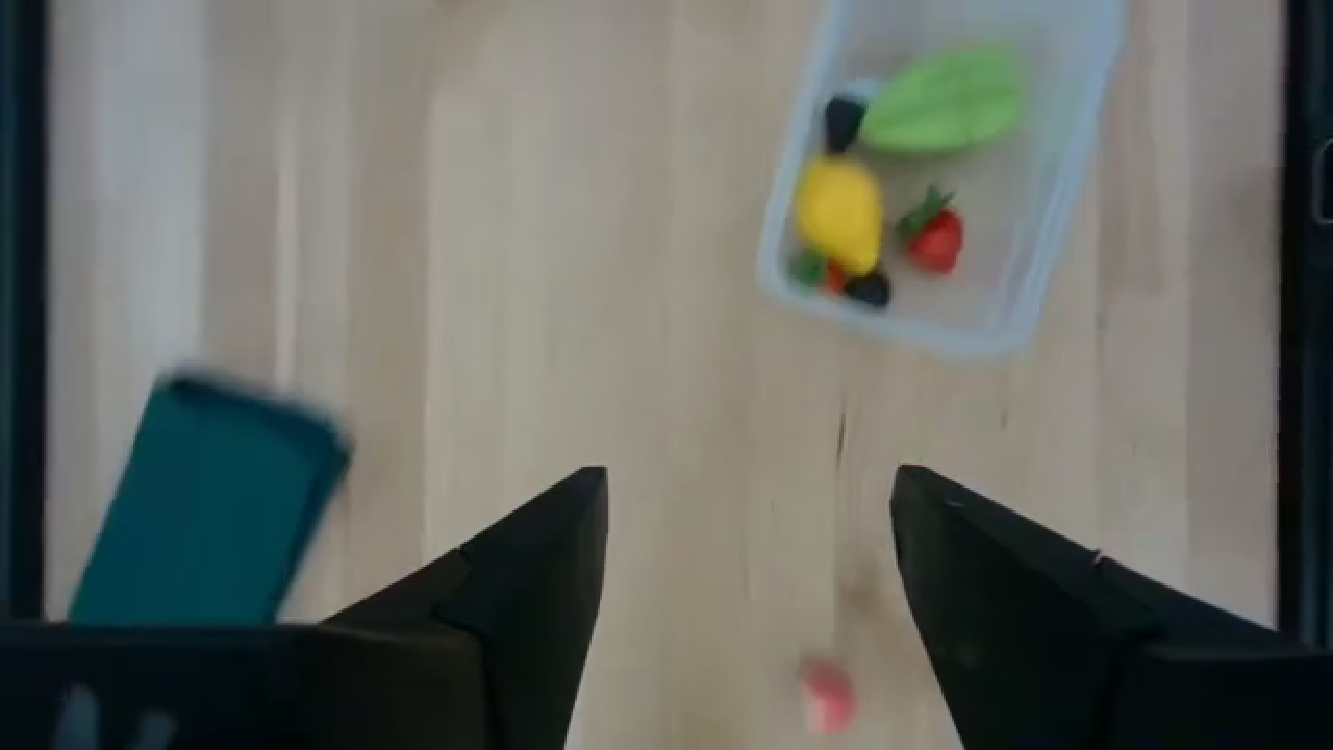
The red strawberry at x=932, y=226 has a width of 33 mm.
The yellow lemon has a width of 45 mm.
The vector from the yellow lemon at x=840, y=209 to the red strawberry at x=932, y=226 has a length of 60 mm.
